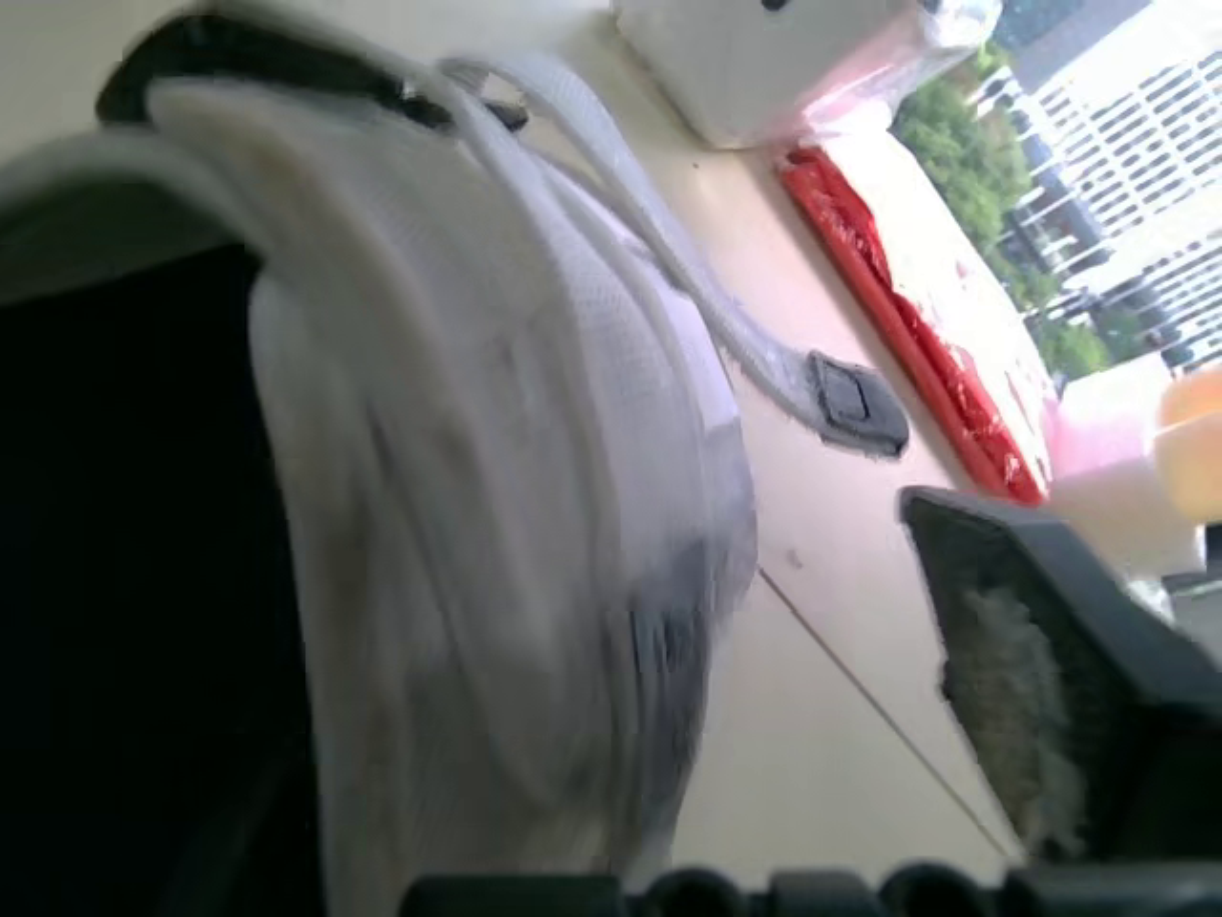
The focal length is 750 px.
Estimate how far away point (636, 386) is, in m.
0.090
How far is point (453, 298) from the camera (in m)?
0.075
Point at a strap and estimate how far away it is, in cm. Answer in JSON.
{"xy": [850, 409], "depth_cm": 13.1}
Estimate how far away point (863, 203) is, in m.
0.396
